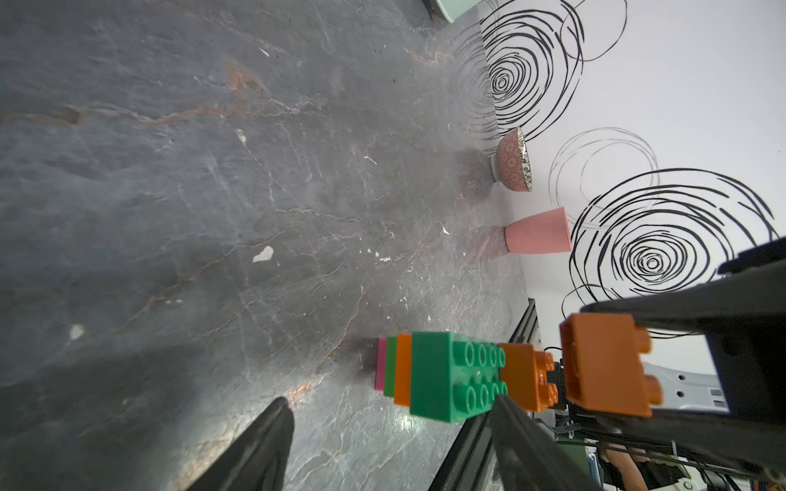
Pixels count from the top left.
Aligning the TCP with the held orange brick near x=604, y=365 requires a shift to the right.
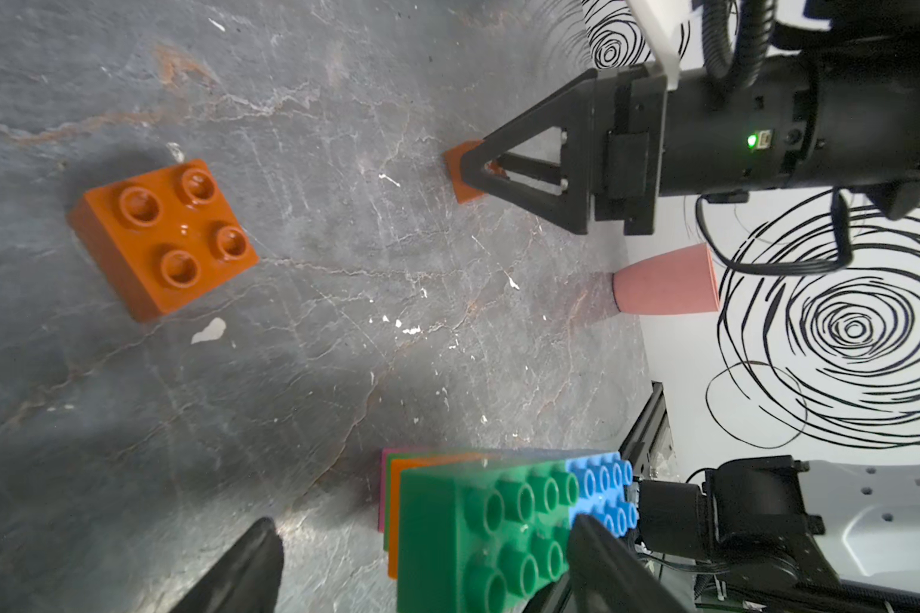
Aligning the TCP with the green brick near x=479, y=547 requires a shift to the right.
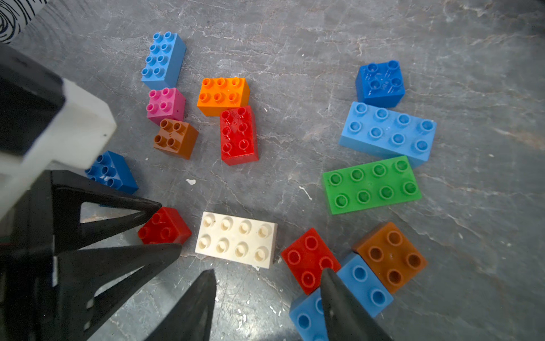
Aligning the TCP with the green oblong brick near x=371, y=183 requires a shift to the right.
